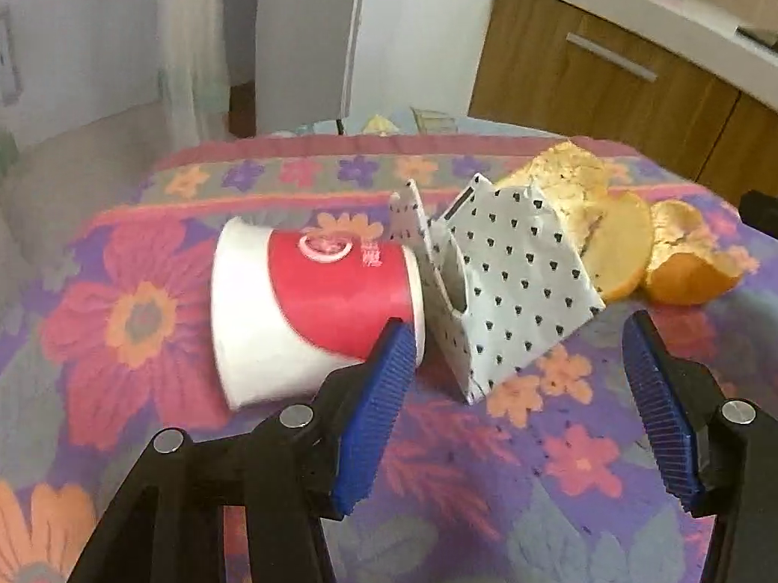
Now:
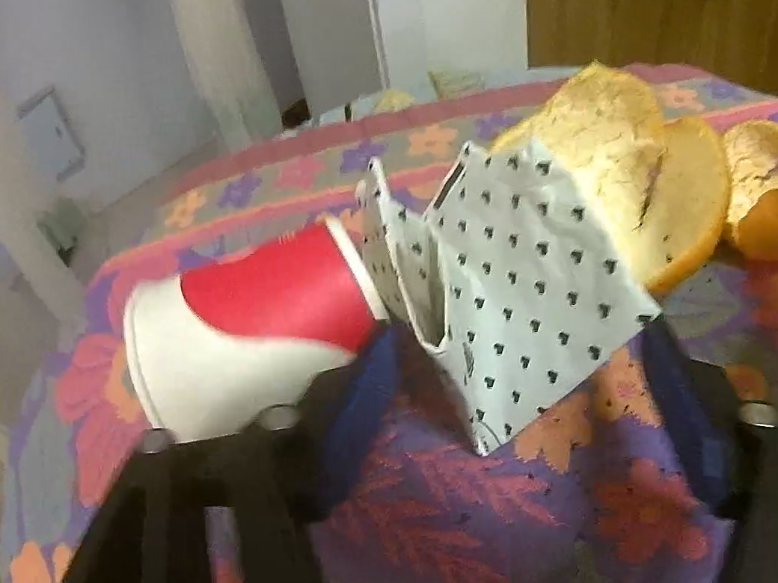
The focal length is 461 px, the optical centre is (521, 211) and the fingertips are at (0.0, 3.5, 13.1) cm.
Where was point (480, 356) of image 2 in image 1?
[474, 329]
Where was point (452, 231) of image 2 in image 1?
[461, 238]
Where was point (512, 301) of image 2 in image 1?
[503, 292]
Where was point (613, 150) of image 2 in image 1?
[565, 205]
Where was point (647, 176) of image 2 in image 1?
[588, 228]
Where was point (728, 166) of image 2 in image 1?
[653, 229]
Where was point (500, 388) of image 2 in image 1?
[487, 353]
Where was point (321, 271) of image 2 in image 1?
[381, 262]
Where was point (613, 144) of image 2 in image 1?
[567, 201]
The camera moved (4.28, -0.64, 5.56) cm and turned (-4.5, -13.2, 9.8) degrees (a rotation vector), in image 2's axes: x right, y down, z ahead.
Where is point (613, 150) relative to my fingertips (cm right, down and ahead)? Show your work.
In image 1: (565, 205)
Lens distortion: small
Corrected for the turn = (565, 205) rotated by (4.5, 13.2, -9.8) degrees = (672, 150)
Shift in x = 672 - 613 = 59 px
Pixels from centre = 672 - 521 = 151 px
Depth = (focal length * move right - pixels from centre * move ahead) / shift = (461 * 4.28 - 151 * 5.56) / 59 = (1973.08 - 839.56) / 59 = 1133.52 / 59 = 19.2 cm
Right of the camera = (x - centre x) * depth / focal length = (613 - 521) * 19.2 / 461 = 3.8 cm
Down from the camera = (y - centre y) * depth / focal length = (150 - 211) * 19.2 / 461 = -2.5 cm
From the fingertips = (right, down, depth) - fingertips = (3.8, -2.5, 19.2) - (0.0, 3.5, 13.1) = (3.8, -6.0, 6.1) cm
Between the fingers? no
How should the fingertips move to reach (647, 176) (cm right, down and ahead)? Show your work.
In image 1: (588, 228)
Lens distortion: small
Corrected for the turn = (588, 228) rotated by (4.5, 13.2, -9.8) degrees = (701, 170)
Shift in x = 701 - 647 = 54 px
Pixels from centre = 701 - 521 = 180 px
Depth = (focal length * move right - pixels from centre * move ahead) / shift = (461 * 4.28 - 180 * 5.56) / 54 = (1973.08 - 1000.8) / 54 = 972.28 / 54 = 18.0 cm
Right of the camera: about 5.1 cm
Down from the camera: about -1.4 cm
From the fingertips = (right, down, depth) - fingertips = (5.1, -1.4, 18.0) - (0.0, 3.5, 13.1) = (5.1, -4.9, 4.9) cm
Between the fingers? no
